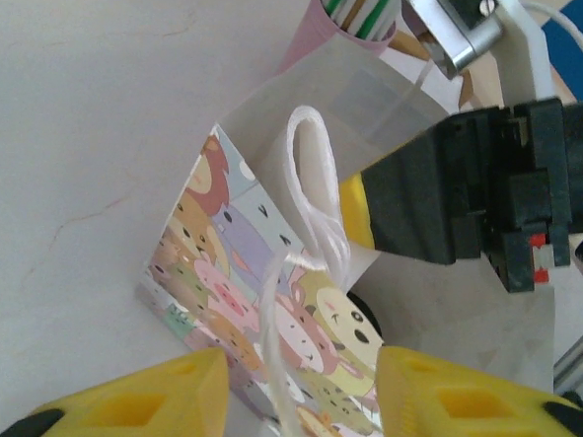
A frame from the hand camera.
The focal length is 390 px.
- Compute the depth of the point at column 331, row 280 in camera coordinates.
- About 147 mm
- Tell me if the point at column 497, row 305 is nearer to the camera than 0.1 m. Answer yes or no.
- No
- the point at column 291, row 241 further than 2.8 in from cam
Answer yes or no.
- Yes
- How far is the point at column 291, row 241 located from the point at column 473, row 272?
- About 144 mm
